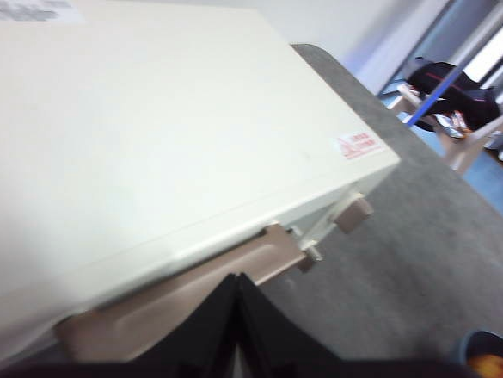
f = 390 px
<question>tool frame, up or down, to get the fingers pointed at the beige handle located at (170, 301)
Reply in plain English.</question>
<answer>For pointing at the beige handle located at (170, 301), the required vertical shift in the gripper's own frame is down.</answer>
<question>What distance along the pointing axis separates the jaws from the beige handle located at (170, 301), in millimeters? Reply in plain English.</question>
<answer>Projected onto the approach axis, the distance from the fingertips to the beige handle located at (170, 301) comes to 51 millimeters.</answer>
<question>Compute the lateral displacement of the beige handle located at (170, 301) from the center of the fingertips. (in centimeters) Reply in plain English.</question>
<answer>Relative to the jaws, the side-to-side position of the beige handle located at (170, 301) is 3.2 centimeters left.</answer>
